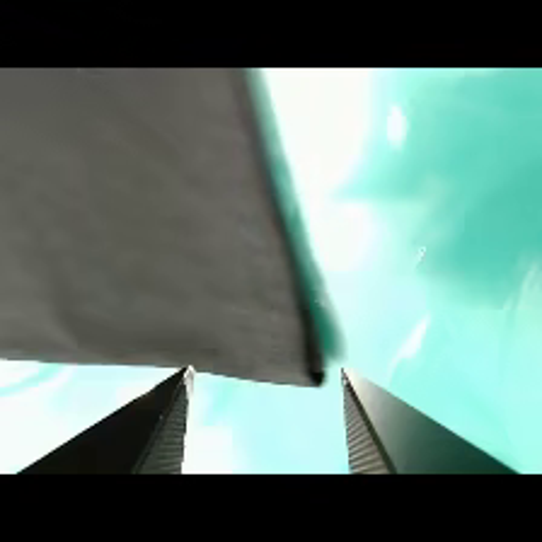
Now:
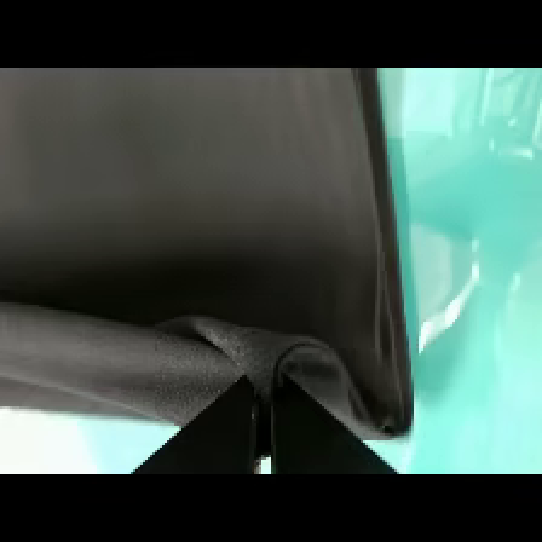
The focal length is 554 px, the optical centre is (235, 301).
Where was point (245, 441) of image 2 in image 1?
on the gripper
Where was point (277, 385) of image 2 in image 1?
on the gripper
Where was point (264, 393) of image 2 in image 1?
on the gripper
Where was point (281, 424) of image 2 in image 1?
on the gripper
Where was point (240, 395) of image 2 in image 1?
on the gripper
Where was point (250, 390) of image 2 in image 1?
on the gripper
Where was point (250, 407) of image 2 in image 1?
on the gripper
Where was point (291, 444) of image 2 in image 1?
on the gripper
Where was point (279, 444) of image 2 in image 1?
on the gripper
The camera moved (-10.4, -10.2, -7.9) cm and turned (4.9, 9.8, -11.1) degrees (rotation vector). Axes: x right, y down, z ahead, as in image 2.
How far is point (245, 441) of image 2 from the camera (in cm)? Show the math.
Same point in image 1: it moves with the camera, so can't triangulate
Estimated depth ≈ 11.9 cm
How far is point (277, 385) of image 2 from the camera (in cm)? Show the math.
Same point in image 1: it moves with the camera, so can't triangulate
Estimated depth ≈ 14.7 cm
